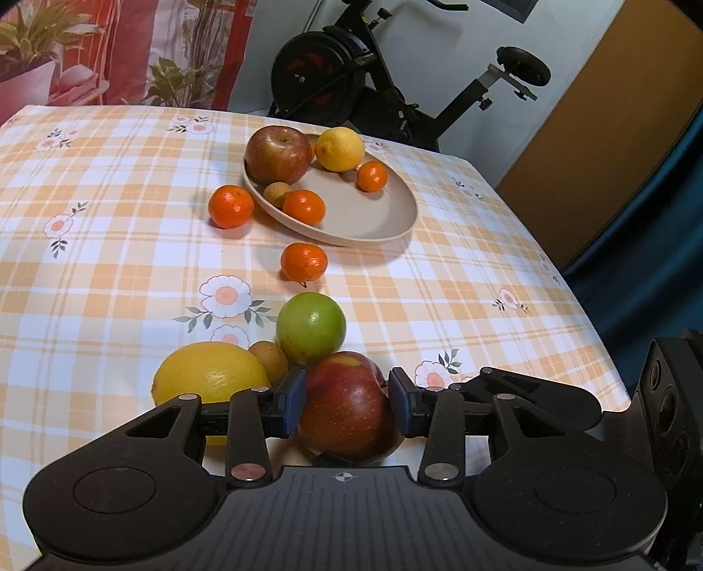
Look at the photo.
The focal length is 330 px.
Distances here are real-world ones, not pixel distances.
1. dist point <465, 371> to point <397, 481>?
0.23m.
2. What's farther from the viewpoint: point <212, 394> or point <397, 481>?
Point <212, 394>.
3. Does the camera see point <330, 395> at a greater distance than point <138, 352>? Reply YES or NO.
NO.
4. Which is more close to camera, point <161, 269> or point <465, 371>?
Point <161, 269>.
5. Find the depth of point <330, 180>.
0.36m.
